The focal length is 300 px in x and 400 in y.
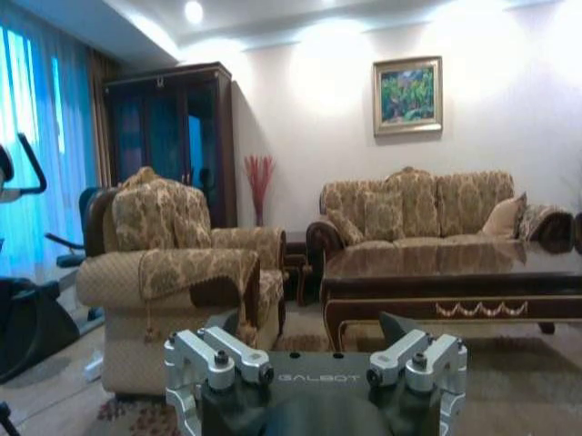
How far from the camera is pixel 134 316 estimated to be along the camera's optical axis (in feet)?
5.435

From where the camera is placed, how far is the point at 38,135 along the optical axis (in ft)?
10.059

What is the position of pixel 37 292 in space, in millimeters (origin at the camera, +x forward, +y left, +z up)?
(2094, 1870, -404)

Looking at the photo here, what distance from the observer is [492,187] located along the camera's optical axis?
3.078m

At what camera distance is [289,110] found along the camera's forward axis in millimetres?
3693

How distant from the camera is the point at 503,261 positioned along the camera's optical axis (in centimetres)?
177.4

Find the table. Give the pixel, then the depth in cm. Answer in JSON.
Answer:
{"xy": [454, 273], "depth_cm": 157.9}

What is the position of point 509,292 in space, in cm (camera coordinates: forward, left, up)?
(151.8, -112.1, -29.5)

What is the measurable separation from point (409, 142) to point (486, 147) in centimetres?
86.2

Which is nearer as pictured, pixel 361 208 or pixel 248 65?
pixel 361 208

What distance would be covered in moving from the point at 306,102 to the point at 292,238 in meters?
1.375

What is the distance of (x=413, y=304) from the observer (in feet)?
5.260

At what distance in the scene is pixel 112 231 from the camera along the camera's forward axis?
5.575ft

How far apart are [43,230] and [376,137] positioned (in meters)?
3.803

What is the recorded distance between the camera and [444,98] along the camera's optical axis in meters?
3.411

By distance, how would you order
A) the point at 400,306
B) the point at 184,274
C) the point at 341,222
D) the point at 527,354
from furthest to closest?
the point at 341,222
the point at 527,354
the point at 400,306
the point at 184,274

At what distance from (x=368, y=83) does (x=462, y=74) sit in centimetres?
105.9

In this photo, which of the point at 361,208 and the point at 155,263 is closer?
the point at 155,263
